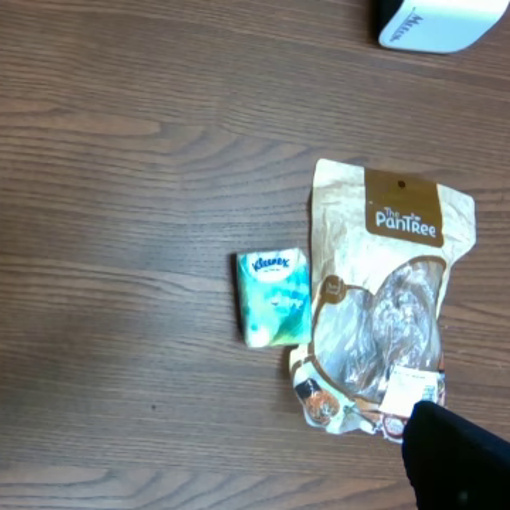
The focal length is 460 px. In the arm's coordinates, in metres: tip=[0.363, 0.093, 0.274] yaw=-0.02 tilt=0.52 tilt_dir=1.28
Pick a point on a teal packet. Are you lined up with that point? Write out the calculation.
Teal packet: pixel (274, 271)
Going straight down, the gripper lands at: (131, 312)
Offset right in the image ≈ 0.109 m
Offset up in the image ≈ 0.035 m
Image right, in the arm's axes = (cos(yaw), sin(yaw)) = (cos(-0.02), sin(-0.02)) = (1.000, -0.020)
Image up, in the arm's axes = (-sin(yaw), cos(yaw)) = (0.020, 1.000)
Move = offset right * image right + offset up * image up = 0.109 * (1.000, -0.020) + 0.035 * (0.020, 1.000) = (0.110, 0.033) m
Goal = tip + move = (0.363, 0.093) + (0.110, 0.033) = (0.473, 0.126) m
Length of the move = sqrt(0.110^2 + 0.033^2) = 0.115 m
Lined up (within 0.02 m)? 0.115 >= 0.02, so no
